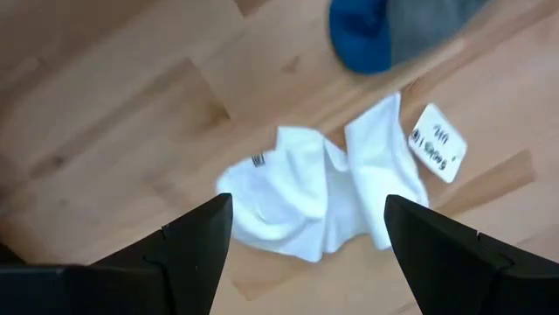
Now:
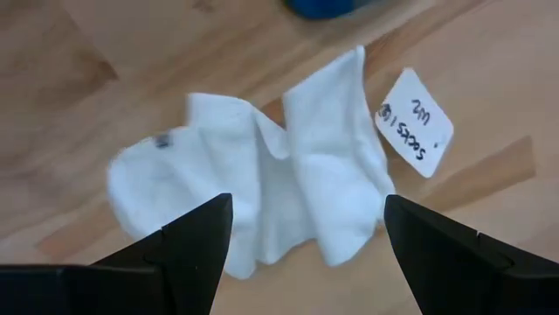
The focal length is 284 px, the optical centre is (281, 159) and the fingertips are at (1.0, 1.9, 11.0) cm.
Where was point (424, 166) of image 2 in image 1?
[446, 174]
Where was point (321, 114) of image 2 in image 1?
[371, 138]
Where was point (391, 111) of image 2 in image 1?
[419, 135]
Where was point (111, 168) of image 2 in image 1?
[219, 182]
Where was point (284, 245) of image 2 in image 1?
[340, 238]
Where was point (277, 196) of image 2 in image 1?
[337, 199]
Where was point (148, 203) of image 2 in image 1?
[250, 205]
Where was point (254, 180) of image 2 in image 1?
[323, 186]
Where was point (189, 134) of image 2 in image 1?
[276, 155]
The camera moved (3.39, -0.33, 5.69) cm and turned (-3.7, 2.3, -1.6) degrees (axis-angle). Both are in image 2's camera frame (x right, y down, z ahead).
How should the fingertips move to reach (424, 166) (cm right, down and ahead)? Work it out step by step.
Match in image 1: (446, 174)
Lens distortion: small
Corrected for the turn = (446, 174) rotated by (3.7, -2.3, 1.6) degrees = (431, 160)
Disparity in x = 431 − 424 = 7 px, too small to triangulate
Estimated depth ≈ 15.1 cm
Right of the camera = (x − centre x) × depth ÷ focal length = (424 − 281) × 15.1 ÷ 284 = 7.6 cm
Down from the camera = (y − centre y) × depth ÷ focal length = (166 − 159) × 15.1 ÷ 284 = 0.4 cm
From the fingertips = (right, down, depth) − fingertips = (7.6, 0.4, 15.1) − (1.0, 1.9, 11.0) = (6.6, -1.5, 4.1) cm
Between the fingers? no
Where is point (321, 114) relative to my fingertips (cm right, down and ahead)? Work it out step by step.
Match in image 1: (371, 138)
Lens distortion: small
Corrected for the turn = (371, 138) rotated by (3.7, -2.3, 1.6) degrees = (360, 122)
Disparity in x = 360 − 321 = 39 px
Pixels from centre = 360 − 281 = 79 px
Depth = (focal length × move right − pixels from centre × move ahead) ÷ disparity = (284 × 3.39 − 79 × 5.69) ÷ 39 = (962.76 − 449.51) ÷ 39 = 513.25 ÷ 39 = 13.2 cm
Right of the camera = (x − centre x) × depth ÷ focal length = (321 − 281) × 13.2 ÷ 284 = 1.9 cm
Down from the camera = (y − centre y) × depth ÷ focal length = (114 − 159) × 13.2 ÷ 284 = -2.1 cm
From the fingertips = (right, down, depth) − fingertips = (1.9, -2.1, 13.2) − (1.0, 1.9, 11.0) = (0.9, -4.0, 2.2) cm
Between the fingers? no
